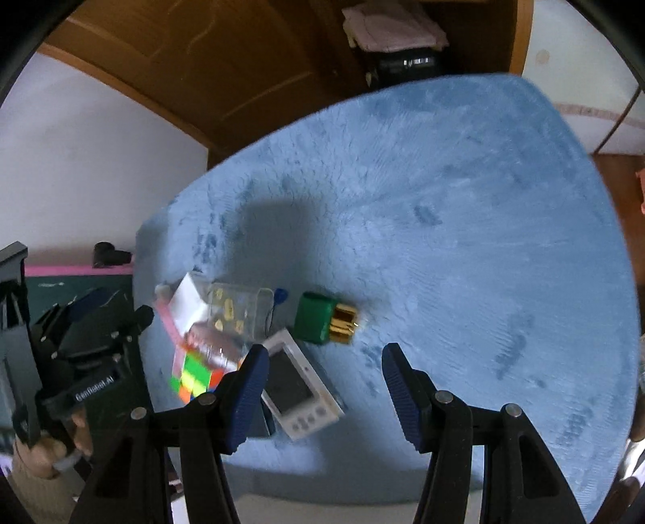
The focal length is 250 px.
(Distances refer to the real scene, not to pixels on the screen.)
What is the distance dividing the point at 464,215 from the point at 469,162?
53mm

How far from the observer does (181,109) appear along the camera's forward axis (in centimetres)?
81.0

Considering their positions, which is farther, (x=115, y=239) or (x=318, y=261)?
(x=115, y=239)

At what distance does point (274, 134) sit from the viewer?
0.811 feet

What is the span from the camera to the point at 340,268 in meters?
0.206

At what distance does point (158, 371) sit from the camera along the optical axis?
28.5cm

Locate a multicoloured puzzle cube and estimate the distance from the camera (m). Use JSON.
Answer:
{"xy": [196, 373], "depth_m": 0.189}

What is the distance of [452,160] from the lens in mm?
178

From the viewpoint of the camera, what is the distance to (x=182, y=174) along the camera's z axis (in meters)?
0.940

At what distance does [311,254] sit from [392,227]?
72mm

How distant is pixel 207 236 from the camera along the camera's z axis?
10.42 inches

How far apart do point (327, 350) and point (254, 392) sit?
0.381 feet

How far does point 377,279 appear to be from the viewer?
19.5cm

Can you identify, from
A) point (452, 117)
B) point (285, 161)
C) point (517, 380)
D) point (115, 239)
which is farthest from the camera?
point (115, 239)

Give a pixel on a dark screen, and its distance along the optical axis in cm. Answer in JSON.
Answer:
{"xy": [300, 391], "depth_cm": 18.7}

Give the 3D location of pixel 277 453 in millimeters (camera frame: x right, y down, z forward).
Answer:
(-50, 173, 210)

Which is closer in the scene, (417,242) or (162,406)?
(417,242)

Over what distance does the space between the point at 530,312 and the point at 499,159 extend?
13.6 cm

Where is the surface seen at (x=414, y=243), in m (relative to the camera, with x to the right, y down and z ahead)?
(0.070, -0.033, 0.187)
